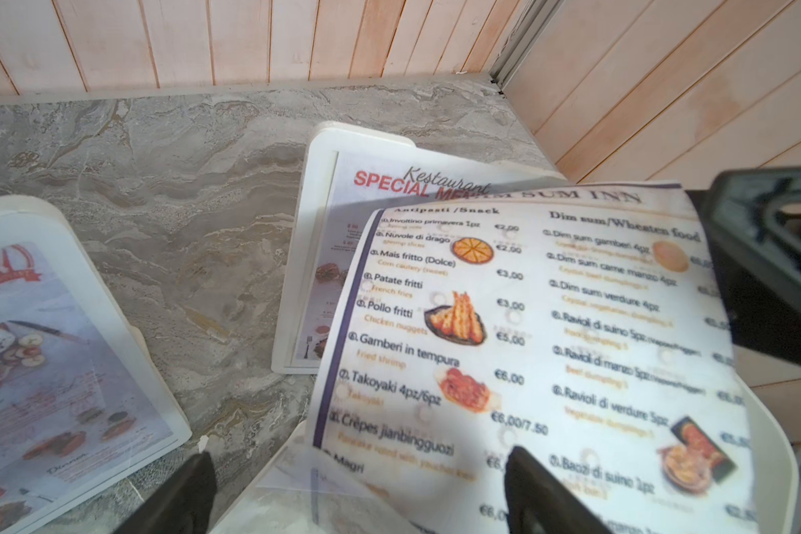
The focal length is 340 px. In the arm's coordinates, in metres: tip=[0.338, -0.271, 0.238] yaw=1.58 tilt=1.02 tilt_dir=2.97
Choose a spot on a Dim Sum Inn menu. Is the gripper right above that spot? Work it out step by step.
Dim Sum Inn menu: at (531, 320)
Spot straight below the gripper: (282, 475)
Error right in the image ≈ 0.068 m
Error up in the image ≈ 0.046 m
Image right, in the arm's axes = (cos(yaw), sin(yaw)) = (cos(1.58), sin(1.58)) = (-0.009, 1.000)
Image up, in the arm's axes = (-sin(yaw), cos(yaw)) = (-1.000, -0.009)
Move = error right × image right + error up × image up = 0.068 × (-0.009, 1.000) + 0.046 × (-1.000, -0.009) = (-0.047, 0.068) m
New position = tip + move = (0.338, -0.271) + (-0.047, 0.068) = (0.291, -0.203) m
Length of the move = √((-0.047)² + 0.068²) = 0.083 m
Lined up (within 0.02 m)? 0.083 ≥ 0.02, so no
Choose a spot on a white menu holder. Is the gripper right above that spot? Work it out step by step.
White menu holder: at (29, 407)
Spot straight below the gripper: (282, 475)
Error right in the image ≈ -0.130 m
Error up in the image ≈ 0.023 m
Image right, in the arm's axes = (cos(yaw), sin(yaw)) = (cos(1.58), sin(1.58)) = (-0.009, 1.000)
Image up, in the arm's axes = (-sin(yaw), cos(yaw)) = (-1.000, -0.009)
Move = error right × image right + error up × image up = -0.130 × (-0.009, 1.000) + 0.023 × (-1.000, -0.009) = (-0.022, -0.130) m
New position = tip + move = (0.338, -0.271) + (-0.022, -0.130) = (0.316, -0.401) m
Length of the move = √((-0.022)² + (-0.130)²) = 0.132 m
Lined up (within 0.02 m)? 0.132 ≥ 0.02, so no
